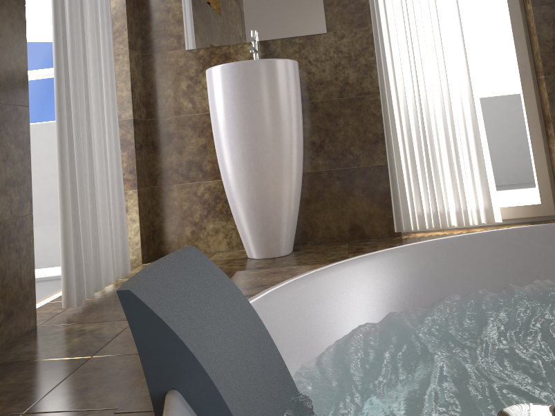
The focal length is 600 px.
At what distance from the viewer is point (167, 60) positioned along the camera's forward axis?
10.3 ft

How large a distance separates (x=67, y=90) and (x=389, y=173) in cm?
161

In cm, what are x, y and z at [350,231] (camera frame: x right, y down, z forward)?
(37, 11, 313)

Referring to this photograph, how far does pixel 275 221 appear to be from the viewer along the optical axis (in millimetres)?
2811

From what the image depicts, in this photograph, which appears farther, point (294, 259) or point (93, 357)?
point (294, 259)

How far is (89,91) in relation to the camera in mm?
2370

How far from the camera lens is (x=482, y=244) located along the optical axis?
168 cm

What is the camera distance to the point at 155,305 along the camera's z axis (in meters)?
0.83

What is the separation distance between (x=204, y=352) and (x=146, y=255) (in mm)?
2367

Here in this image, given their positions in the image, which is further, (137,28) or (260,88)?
(137,28)

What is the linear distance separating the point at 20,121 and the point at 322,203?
162 centimetres

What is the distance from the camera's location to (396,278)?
1.55 m

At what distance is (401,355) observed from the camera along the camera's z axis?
1222mm

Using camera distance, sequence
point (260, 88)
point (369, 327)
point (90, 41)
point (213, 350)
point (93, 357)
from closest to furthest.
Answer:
point (213, 350) < point (369, 327) < point (93, 357) < point (90, 41) < point (260, 88)

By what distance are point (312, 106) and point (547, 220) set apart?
51.3 inches

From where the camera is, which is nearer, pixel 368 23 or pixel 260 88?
pixel 260 88

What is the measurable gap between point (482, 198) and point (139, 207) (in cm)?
168

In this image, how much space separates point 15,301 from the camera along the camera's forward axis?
1953 mm

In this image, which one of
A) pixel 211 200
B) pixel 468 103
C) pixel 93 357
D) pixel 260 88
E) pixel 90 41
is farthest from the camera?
pixel 211 200

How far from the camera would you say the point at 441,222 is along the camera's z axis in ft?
9.92

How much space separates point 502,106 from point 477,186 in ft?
9.02

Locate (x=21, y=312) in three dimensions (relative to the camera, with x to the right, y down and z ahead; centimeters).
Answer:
(-80, 31, 199)

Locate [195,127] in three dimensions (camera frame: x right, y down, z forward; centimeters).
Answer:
(-44, -42, 317)
